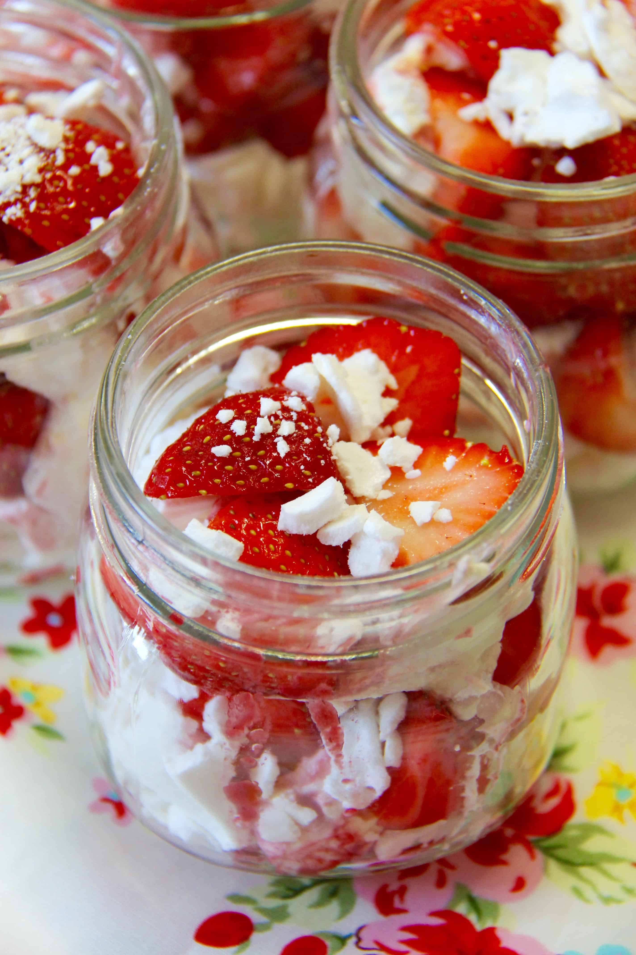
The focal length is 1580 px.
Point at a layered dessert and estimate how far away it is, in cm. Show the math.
Pixel: (315, 680)
Endpoints: (299, 871), (360, 321)
Size in the image = √((360 − 299)² + (871 − 321)²) = 553 px
Real size ≈ 8.7 cm
Depth = focal length × real size / size in the image = 1580 × 8.7 / 553 = 24.9 cm
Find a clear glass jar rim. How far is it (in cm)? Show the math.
Pixel: (320, 585)
Endpoints: (95, 425), (557, 436)
Size in the image = √((557 − 95)² + (436 − 425)²) = 462 px
Real size ≈ 7.1 cm
Depth = focal length × real size / size in the image = 1580 × 7.1 / 462 = 24.3 cm
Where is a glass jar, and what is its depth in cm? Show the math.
Pixel: (263, 634)
Endpoints: (316, 243), (330, 873)
Size in the image = √((330 − 316)² + (873 − 243)²) = 630 px
Real size ≈ 9.9 cm
Depth = focal length × real size / size in the image = 1580 × 9.9 / 630 = 24.8 cm
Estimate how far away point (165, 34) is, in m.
0.338
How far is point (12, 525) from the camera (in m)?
0.308
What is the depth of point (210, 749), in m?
0.242
